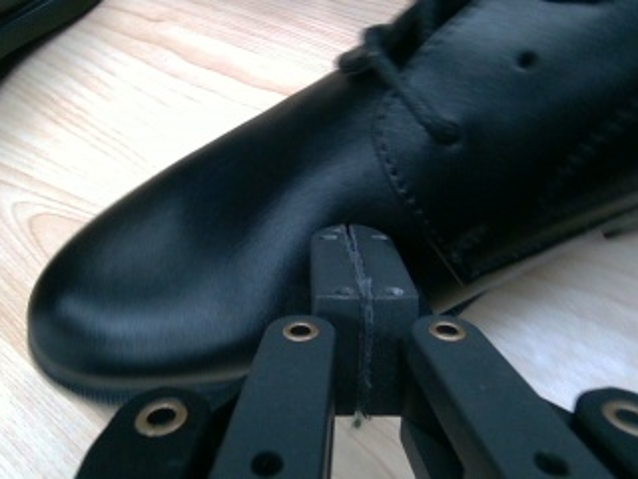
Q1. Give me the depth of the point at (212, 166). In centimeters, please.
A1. About 12.3 centimeters

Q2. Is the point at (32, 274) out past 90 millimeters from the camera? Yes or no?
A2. Yes

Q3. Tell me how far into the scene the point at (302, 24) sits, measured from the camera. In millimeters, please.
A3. About 226 millimeters

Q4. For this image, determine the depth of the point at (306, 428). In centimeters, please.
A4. About 5.2 centimeters

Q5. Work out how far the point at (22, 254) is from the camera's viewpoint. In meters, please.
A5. About 0.196 meters

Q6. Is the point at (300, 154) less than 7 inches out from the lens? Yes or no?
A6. Yes

